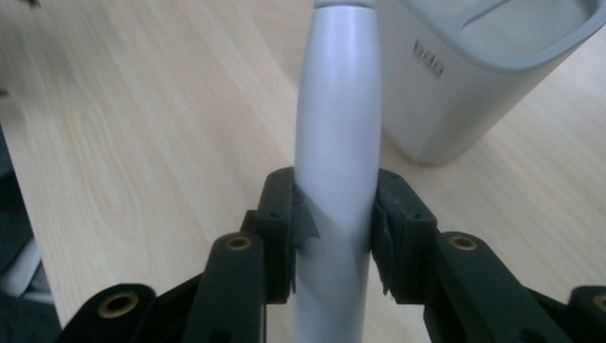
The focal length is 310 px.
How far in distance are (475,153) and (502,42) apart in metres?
0.085

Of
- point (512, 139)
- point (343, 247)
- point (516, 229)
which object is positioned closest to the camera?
point (343, 247)

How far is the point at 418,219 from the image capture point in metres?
0.074

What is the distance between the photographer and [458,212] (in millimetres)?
220

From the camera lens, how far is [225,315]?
51 millimetres

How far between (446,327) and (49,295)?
1.213 ft

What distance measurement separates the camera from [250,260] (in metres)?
0.064

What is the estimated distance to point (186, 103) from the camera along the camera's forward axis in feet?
0.874

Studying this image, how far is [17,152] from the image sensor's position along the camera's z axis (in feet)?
0.851

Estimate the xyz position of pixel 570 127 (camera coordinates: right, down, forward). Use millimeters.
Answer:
(207, -34, 237)

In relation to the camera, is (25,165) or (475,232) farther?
(25,165)

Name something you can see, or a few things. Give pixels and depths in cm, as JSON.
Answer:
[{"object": "long white plastic electric-toothbrush handle", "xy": [336, 157], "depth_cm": 8.6}]

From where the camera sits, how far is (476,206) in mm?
221

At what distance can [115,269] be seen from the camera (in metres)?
0.220

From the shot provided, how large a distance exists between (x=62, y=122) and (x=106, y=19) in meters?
0.117

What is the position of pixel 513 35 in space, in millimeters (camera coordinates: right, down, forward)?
(119, -77, 173)

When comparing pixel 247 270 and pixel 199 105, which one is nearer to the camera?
pixel 247 270

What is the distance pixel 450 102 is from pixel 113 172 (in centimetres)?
24.7
